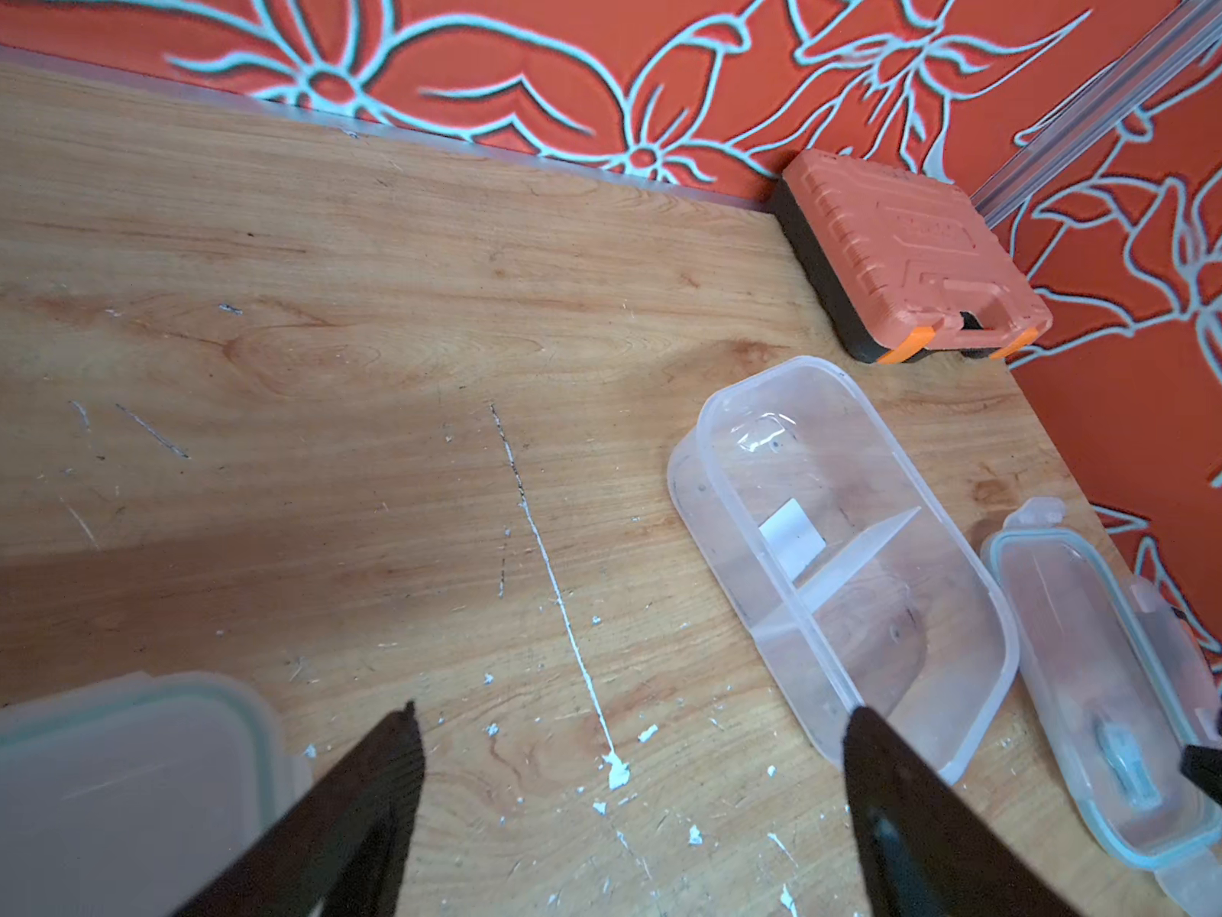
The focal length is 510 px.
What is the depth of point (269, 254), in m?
0.26
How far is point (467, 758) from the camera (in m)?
0.20
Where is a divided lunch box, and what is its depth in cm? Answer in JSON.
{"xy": [793, 504], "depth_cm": 33.8}
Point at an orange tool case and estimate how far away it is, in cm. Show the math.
Pixel: (916, 278)
Edges: (819, 150), (966, 355)
Apparent size = √((966 - 819)² + (355 - 150)²) = 252 px
Actual size ≈ 21.6 cm
Depth = focal length × actual size / apparent size = 510 × 21.6 / 252 = 43.7 cm
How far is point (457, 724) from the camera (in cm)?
20.7
